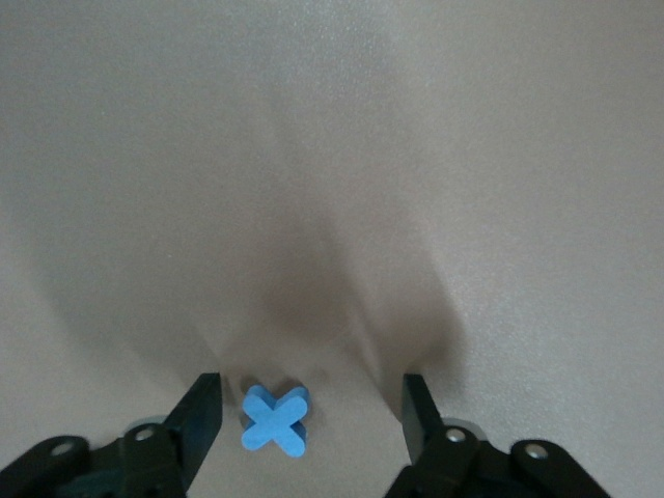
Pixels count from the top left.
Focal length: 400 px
Quick one: depth of the surface at (225, 464)? Answer in a sentence.
It's about 15.7 cm away.
what depth is the surface at (239, 462) at
Tell me briefly.
15.7 cm, roughly.
What distance is the surface at (129, 176) from the camera at? Answer in a sentence.
It's about 14.5 cm away.
how far is the surface at (239, 462) from the surface at (316, 142) in real life
Tell me briefly.
Just about 12.6 cm.
So how far is the surface at (637, 171) from the surface at (129, 176)? Answer in a sentence.
They're about 17.5 cm apart.
What distance is the surface at (637, 171) from the camera at? Tell me briefly.
Roughly 13.2 cm from the viewpoint.
